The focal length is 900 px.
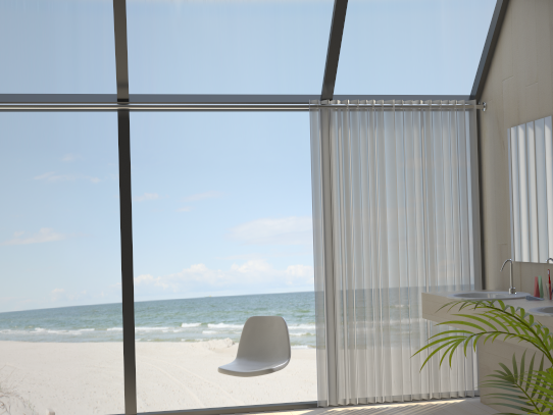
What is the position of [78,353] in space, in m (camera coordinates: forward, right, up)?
(15.89, -3.44, -2.54)

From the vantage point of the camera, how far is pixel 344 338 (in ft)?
20.0

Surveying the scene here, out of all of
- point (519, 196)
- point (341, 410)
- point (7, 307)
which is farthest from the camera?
point (7, 307)

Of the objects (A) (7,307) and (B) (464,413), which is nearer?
(B) (464,413)

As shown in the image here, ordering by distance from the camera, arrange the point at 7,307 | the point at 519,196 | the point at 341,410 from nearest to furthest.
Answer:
1. the point at 519,196
2. the point at 341,410
3. the point at 7,307

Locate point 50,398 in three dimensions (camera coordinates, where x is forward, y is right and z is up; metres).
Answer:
(15.72, -3.87, -3.28)

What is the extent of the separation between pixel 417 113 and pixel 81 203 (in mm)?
10729

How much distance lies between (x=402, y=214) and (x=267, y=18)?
35.9ft

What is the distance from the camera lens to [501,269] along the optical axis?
18.1ft

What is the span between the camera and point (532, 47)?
217 inches

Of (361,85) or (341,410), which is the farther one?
(361,85)

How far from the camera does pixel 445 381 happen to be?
620 centimetres

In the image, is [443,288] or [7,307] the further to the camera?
[7,307]

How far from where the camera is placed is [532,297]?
512 cm

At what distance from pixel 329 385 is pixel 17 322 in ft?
34.8

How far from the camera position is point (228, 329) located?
16313 mm

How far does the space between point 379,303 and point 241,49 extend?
1104 centimetres

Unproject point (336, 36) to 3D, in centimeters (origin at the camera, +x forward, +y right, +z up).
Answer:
(589, 39, 112)

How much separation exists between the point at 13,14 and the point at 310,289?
7.02 metres

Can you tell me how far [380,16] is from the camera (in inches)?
646

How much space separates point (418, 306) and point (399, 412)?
74 cm

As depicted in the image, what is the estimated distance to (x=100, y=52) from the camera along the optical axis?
16.2m

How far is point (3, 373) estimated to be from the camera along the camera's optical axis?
15.5 meters
